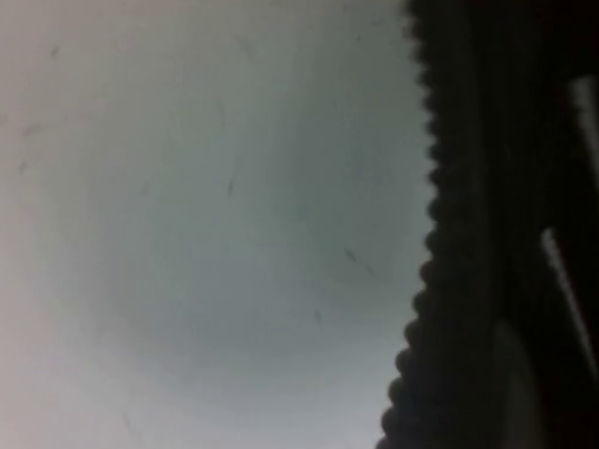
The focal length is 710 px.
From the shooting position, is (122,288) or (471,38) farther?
(122,288)

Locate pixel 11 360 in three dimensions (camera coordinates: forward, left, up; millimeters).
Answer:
(253, 103, -49)

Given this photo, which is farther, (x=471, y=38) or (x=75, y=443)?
(x=75, y=443)

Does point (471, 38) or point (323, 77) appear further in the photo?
point (323, 77)

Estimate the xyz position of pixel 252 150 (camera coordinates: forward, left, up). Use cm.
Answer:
(23.7, 1.6, 2.5)

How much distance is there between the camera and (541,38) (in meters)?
0.145

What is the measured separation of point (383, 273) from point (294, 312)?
0.034m

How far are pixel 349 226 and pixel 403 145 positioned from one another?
0.032m

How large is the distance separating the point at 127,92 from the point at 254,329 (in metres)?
0.092

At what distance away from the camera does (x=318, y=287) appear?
0.805 feet

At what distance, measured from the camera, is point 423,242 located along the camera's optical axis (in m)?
0.242

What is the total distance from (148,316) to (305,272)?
58 mm

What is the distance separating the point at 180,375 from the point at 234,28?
121 mm

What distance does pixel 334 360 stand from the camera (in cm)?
25.0

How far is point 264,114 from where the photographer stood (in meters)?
0.235

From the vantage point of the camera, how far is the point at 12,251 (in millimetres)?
245

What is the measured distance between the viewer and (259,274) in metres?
0.245

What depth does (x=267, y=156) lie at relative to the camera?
238mm

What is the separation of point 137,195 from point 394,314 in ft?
0.319

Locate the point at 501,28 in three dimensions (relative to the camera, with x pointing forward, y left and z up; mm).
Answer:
(146, -41, 39)

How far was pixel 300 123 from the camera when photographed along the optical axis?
0.773 ft
